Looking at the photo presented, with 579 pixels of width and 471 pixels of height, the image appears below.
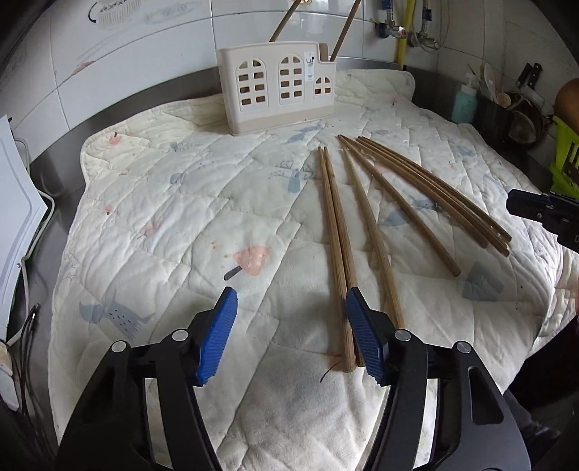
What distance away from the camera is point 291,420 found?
85 mm

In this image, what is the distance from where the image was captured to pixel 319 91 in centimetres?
31.5

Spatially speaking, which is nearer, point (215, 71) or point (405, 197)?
point (405, 197)

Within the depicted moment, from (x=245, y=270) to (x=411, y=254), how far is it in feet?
0.410

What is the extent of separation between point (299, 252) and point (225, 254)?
0.179ft

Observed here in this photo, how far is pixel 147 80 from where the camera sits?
265 mm

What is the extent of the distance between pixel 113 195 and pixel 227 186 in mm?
184

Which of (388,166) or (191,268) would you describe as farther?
(388,166)

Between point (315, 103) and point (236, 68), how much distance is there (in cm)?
14.7

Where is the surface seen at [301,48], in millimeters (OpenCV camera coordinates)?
(15, -274, 245)

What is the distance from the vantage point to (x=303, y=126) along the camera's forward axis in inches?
12.76

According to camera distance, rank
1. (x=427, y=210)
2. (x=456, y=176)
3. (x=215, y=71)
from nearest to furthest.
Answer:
(x=427, y=210) < (x=456, y=176) < (x=215, y=71)

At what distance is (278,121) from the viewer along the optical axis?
12.66 inches

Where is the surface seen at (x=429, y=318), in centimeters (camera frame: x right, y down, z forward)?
(9.0, 5.5, 11.8)

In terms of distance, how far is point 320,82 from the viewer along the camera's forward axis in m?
0.303

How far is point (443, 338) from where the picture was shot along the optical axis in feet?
0.349

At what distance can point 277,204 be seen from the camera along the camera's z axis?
0.641 feet

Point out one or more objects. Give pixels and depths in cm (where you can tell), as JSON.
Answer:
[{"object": "quilted white cloth", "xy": [181, 217], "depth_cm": 19.1}, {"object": "cream utensil holder", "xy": [277, 92], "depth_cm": 28.6}, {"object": "steel counter", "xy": [46, 174]}]
